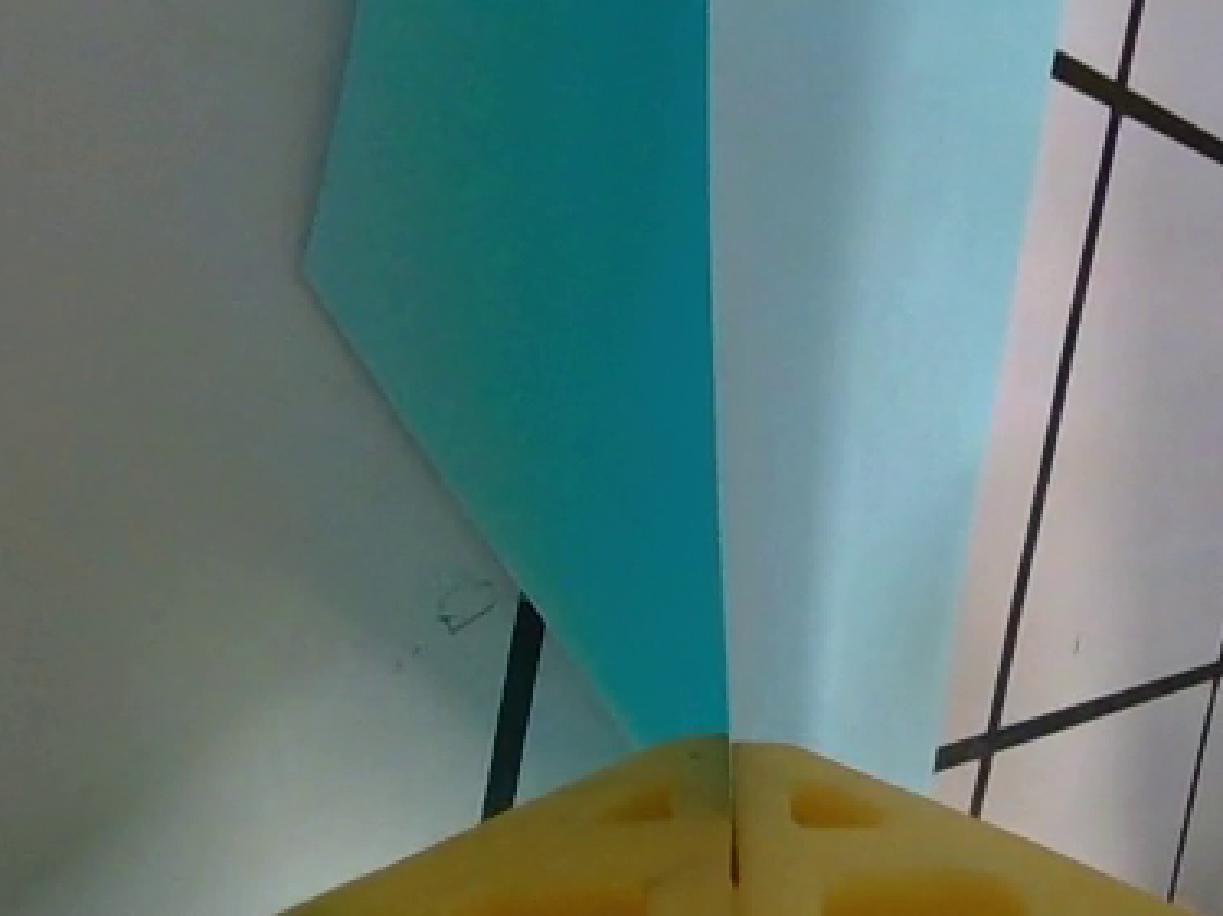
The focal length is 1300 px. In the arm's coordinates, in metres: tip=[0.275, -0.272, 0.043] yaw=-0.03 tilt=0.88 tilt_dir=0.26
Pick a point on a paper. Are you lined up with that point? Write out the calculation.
Paper: at (900, 132)
Where the gripper would land, going straight down: (436, 663)
Error right in the image ≈ 0.064 m
Error up in the image ≈ 0.042 m
Image right, in the arm's axes = (cos(yaw), sin(yaw)) = (cos(-0.03), sin(-0.03)) = (1.000, -0.030)
Image up, in the arm's axes = (-sin(yaw), cos(yaw)) = (0.030, 1.000)
Move = error right × image right + error up × image up = 0.064 × (1.000, -0.030) + 0.042 × (0.030, 1.000) = (0.065, 0.040) m
Target = tip + move = (0.275, -0.272) + (0.065, 0.040) = (0.340, -0.232) m
Distance to move = √(0.065² + 0.040²) = 0.076 m
Lined up (within 0.02 m)? 0.076 ≥ 0.02, so no
